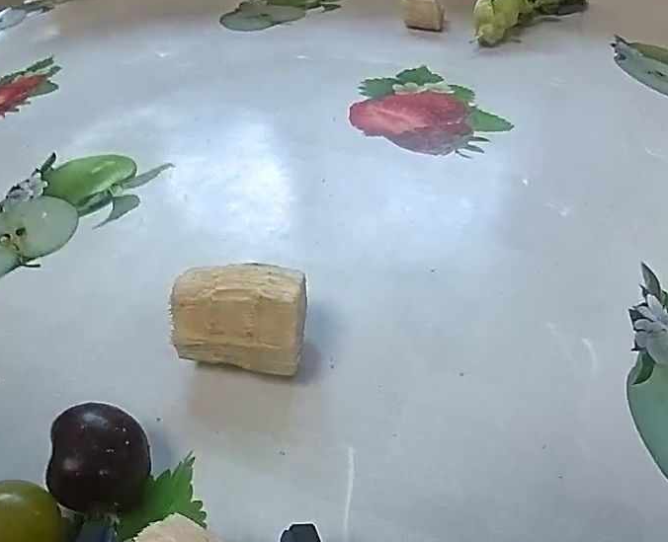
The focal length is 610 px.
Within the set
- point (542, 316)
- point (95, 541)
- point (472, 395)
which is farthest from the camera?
point (542, 316)

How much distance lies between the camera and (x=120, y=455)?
13.3 centimetres

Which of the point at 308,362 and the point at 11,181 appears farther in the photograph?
the point at 11,181

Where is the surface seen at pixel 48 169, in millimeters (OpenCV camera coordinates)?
(-135, -54, 271)

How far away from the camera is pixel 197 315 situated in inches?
6.40

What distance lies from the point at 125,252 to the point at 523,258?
143 millimetres

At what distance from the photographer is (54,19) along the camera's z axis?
1.557 ft

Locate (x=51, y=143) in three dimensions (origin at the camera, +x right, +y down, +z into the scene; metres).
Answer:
(-0.143, -0.072, 0.291)

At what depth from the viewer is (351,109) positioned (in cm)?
28.7

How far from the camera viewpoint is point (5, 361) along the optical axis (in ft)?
0.590

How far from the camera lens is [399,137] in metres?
0.265

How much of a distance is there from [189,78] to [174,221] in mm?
139

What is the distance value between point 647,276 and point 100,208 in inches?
8.45

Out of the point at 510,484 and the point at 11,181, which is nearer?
the point at 510,484

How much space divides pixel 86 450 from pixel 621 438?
0.466ft

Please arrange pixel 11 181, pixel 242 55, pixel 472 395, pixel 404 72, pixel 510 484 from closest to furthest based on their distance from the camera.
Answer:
pixel 510 484, pixel 472 395, pixel 11 181, pixel 404 72, pixel 242 55

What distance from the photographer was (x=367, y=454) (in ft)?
0.499

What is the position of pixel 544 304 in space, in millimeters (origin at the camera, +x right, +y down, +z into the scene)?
(69, 8, 190)

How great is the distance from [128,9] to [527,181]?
373 mm

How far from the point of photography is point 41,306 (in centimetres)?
19.9

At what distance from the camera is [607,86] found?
12.23 inches

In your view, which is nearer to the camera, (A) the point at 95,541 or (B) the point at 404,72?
(A) the point at 95,541

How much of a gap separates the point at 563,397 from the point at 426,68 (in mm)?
216
